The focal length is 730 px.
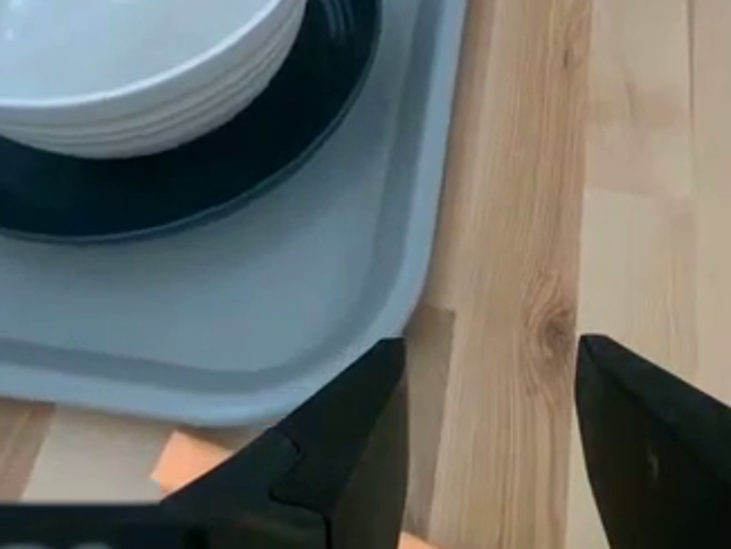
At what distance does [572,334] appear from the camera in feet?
0.839

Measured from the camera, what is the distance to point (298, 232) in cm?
27.7

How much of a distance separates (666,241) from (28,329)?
0.235m

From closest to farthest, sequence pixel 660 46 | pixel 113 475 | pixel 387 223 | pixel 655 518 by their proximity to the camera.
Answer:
pixel 655 518 < pixel 113 475 < pixel 387 223 < pixel 660 46

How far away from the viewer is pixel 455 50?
0.940ft

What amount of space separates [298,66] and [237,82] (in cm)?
6.3

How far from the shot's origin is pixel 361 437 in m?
0.074

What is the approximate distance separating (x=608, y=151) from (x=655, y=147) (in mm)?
20

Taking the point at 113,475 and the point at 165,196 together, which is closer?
the point at 113,475

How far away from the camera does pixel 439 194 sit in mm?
281

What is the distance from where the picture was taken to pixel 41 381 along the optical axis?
245mm

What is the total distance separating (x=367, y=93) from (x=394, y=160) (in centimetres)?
3.6

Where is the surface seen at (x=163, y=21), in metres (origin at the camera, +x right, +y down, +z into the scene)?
(-0.083, -0.104, 0.303)

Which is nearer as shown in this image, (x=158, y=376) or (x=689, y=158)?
(x=158, y=376)

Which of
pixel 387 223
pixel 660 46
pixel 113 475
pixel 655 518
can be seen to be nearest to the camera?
pixel 655 518

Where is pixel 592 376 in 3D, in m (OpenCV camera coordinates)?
(0.030, 0.014, 0.095)

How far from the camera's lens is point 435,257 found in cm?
27.1

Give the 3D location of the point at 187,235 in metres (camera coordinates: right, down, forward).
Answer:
(-0.066, -0.015, 0.279)

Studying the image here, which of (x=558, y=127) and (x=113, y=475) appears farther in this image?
(x=558, y=127)

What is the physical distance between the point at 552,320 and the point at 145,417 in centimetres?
14.1

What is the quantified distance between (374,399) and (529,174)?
217mm

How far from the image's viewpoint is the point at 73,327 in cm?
26.8

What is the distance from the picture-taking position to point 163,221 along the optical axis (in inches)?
10.55
